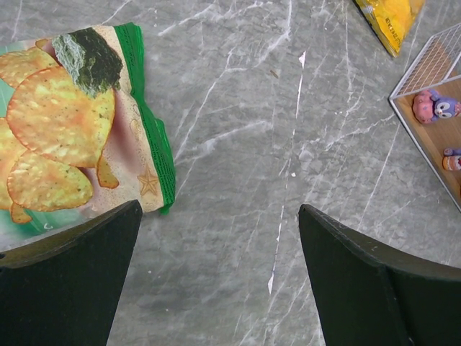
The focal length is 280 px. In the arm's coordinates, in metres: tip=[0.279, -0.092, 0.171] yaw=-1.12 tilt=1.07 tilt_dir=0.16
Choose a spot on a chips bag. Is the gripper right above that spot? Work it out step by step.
Chips bag: pixel (85, 149)
Going straight down, the gripper lands at: (170, 207)
Gap right in the picture ≈ -0.066 m
Gap up in the picture ≈ 0.038 m
Picture right, in the arm's axes = (cos(yaw), sin(yaw)) = (cos(-1.12), sin(-1.12)) = (0.436, -0.900)
Picture up, in the arm's axes = (-sin(yaw), cos(yaw)) = (0.900, 0.436)
Move = gap right · picture right + gap up · picture up = -0.066 · (0.436, -0.900) + 0.038 · (0.900, 0.436) = (0.005, 0.076) m
New position = tip + move = (0.279, -0.092) + (0.005, 0.076) = (0.284, -0.016) m
Length of the move = √(0.005² + 0.076²) = 0.076 m
Lined up (within 0.02 m)? 0.076 ≥ 0.02, so no
